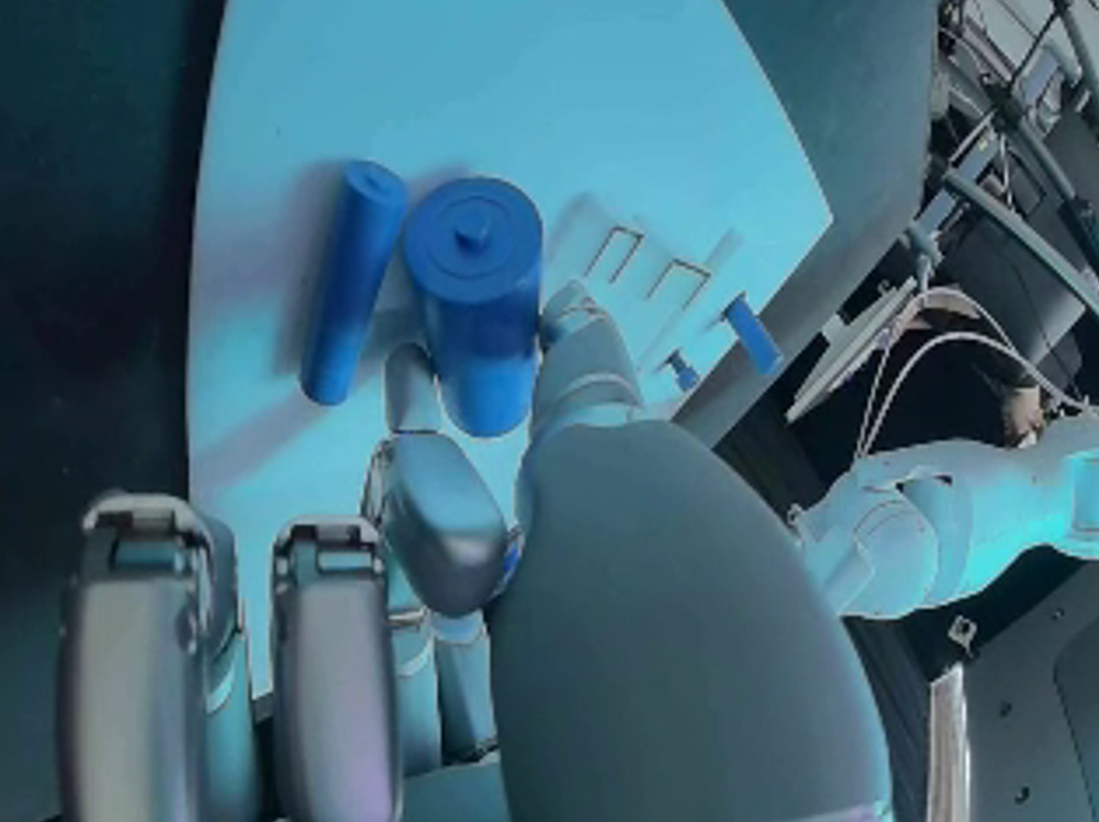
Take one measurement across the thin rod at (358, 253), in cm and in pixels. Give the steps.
True size ≈ 5.0 cm
Opposite edges: (321, 404), (381, 166)
Apparent size = sqrt((381 - 321)^2 + (404 - 166)^2) = 245 px
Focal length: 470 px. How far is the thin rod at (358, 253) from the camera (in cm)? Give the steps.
Depth = focal length * true size / apparent size = 470 * 5.0 / 245 = 9.6 cm
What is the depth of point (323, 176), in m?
0.09
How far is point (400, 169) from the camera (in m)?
0.10
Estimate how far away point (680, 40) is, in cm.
11.0
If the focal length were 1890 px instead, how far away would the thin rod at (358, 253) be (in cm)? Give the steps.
Depth = focal length * true size / apparent size = 1890 * 5.0 / 245 = 38.6 cm
